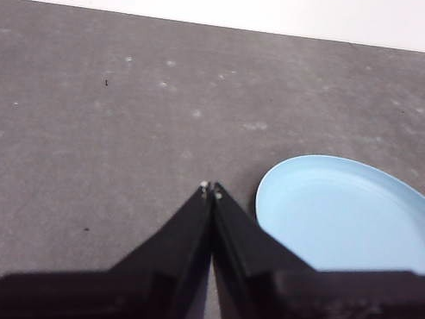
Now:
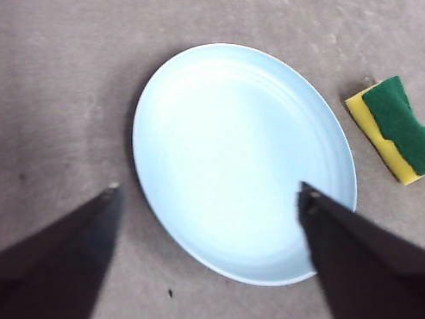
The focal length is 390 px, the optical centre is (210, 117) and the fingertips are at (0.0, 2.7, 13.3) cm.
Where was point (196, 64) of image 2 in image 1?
[301, 171]
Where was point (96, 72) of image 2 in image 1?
[227, 176]
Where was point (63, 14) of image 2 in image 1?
[203, 142]
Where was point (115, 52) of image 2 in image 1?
[239, 164]
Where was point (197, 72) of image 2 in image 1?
[303, 178]
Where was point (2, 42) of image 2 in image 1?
[164, 155]
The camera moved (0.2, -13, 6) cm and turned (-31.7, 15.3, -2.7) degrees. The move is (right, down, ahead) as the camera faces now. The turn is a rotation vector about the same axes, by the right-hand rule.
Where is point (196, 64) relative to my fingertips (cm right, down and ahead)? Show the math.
In image 1: (301, 171)
Lens distortion: small
Corrected for the turn = (301, 171) rotated by (31.7, -15.3, 2.7) degrees = (198, -53)
Shift in y = -53 - 64 = -117 px
Pixels from centre = -53 - 117 = -170 px
Depth = (focal length * move down - pixels from centre * move ahead) / shift = (390 * (-13) - (-170) * 6) / (-117) = (-5070 - (-1020)) / (-117) = -4050 / (-117) = 34.6 cm
Right of the camera = (x - centre x) * depth / focal length = (196 - 210) * 34.6 / 390 = -1.2 cm
Down from the camera = (y - centre y) * depth / focal length = (64 - 117) * 34.6 / 390 = -4.7 cm
Offset = (right, down, depth) - fingertips = (-1.2, -4.7, 34.6) - (0.0, 2.7, 13.3) = (-1.2, -7.4, 21.3) cm
Between the fingers? no
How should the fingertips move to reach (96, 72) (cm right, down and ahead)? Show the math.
In image 1: (227, 176)
Lens distortion: small
Corrected for the turn = (227, 176) rotated by (31.7, -15.3, 2.7) degrees = (118, -54)
Shift in y = -54 - 72 = -126 px
Pixels from centre = -54 - 117 = -171 px
Depth = (focal length * move down - pixels from centre * move ahead) / shift = (390 * (-13) - (-171) * 6) / (-126) = (-5070 - (-1026)) / (-126) = -4044 / (-126) = 32.1 cm
Right of the camera = (x - centre x) * depth / focal length = (96 - 210) * 32.1 / 390 = -9.4 cm
Down from the camera = (y - centre y) * depth / focal length = (72 - 117) * 32.1 / 390 = -3.7 cm
Offset = (right, down, depth) - fingertips = (-9.4, -3.7, 32.1) - (0.0, 2.7, 13.3) = (-9.4, -6.4, 18.8) cm
Between the fingers? no
